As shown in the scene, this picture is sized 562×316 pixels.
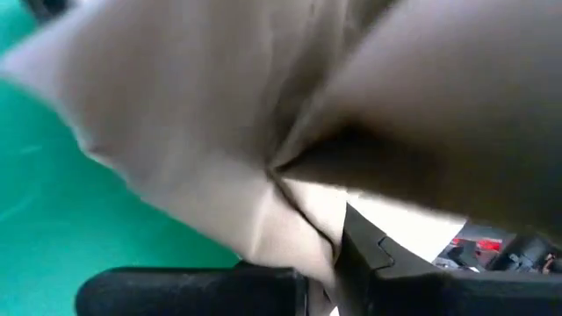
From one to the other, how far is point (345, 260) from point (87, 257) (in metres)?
0.113

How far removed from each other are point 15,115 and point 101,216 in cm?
5.0

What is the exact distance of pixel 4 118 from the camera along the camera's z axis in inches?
3.94

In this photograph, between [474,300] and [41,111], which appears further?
[41,111]

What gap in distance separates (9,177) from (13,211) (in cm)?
1.3

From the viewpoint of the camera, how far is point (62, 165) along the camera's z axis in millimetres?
113

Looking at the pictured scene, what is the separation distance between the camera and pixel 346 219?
0.271ft

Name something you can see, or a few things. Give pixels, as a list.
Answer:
- khaki cloth (302, 223)

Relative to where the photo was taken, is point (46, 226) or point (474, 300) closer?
point (474, 300)

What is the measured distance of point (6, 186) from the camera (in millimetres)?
101

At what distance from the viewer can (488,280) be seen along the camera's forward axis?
1.33 inches

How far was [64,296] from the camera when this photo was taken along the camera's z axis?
0.380ft

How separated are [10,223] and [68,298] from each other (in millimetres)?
39

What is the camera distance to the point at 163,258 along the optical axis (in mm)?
147

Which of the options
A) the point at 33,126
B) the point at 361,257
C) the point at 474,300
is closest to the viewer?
the point at 474,300

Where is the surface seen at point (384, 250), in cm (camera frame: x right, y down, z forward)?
(2.3, 2.0, 6.5)

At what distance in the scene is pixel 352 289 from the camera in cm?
6.7

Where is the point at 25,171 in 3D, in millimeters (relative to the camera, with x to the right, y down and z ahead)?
(-96, 4, 105)
